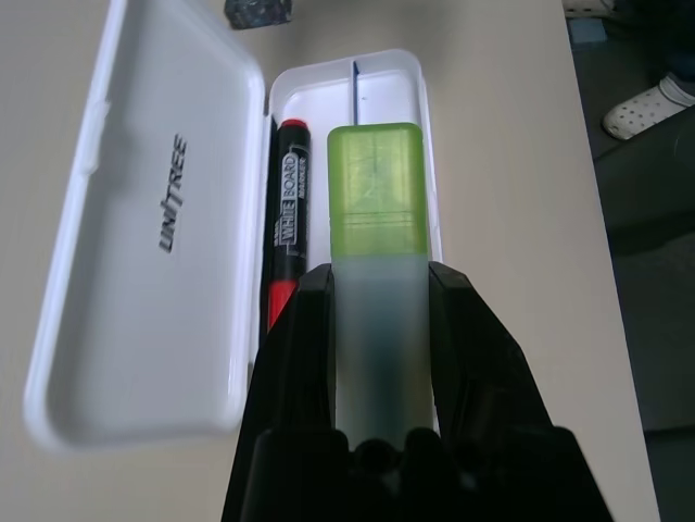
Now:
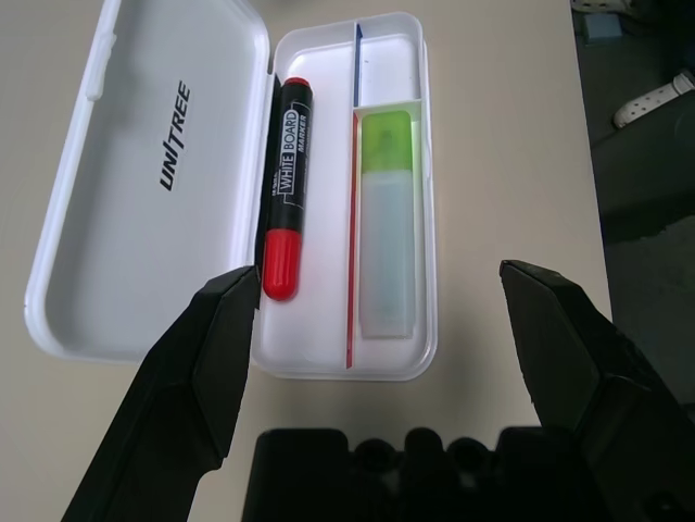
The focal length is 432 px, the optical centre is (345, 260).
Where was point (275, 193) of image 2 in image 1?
[277, 243]
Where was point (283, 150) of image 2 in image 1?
[284, 197]
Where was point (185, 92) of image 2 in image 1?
[181, 146]
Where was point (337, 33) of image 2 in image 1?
[333, 70]
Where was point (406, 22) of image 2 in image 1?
[404, 58]
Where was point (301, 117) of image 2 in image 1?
[300, 161]
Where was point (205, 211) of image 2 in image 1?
[207, 268]
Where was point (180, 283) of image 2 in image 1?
[185, 348]
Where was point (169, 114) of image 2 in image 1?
[166, 172]
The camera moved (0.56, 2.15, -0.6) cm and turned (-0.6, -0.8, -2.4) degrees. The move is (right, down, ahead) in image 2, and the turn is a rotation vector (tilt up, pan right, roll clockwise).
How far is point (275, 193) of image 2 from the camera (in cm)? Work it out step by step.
In image 1: (277, 243)
Lens distortion: small
Corrected for the turn = (277, 243) rotated by (0.6, 0.8, 2.4) degrees = (284, 236)
Disparity in y = 236 − 193 = 43 px
Pixels from centre = 236 − 260 = -24 px
Depth = (focal length × move down − pixels from centre × move ahead) ÷ disparity = (432 × 2.15 − (-24) × (-0.6)) ÷ 43 = (928.8 − 14.4) ÷ 43 = 914.4 ÷ 43 = 21.3 cm
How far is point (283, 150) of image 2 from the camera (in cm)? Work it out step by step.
In image 1: (284, 197)
Lens distortion: small
Corrected for the turn = (284, 197) rotated by (0.6, 0.8, 2.4) degrees = (293, 190)
Disparity in y = 190 − 150 = 40 px
Pixels from centre = 190 − 260 = -70 px
Depth = (focal length × move down − pixels from centre × move ahead) ÷ disparity = (432 × 2.15 − (-70) × (-0.6)) ÷ 40 = (928.8 − 42) ÷ 40 = 886.8 ÷ 40 = 22.2 cm
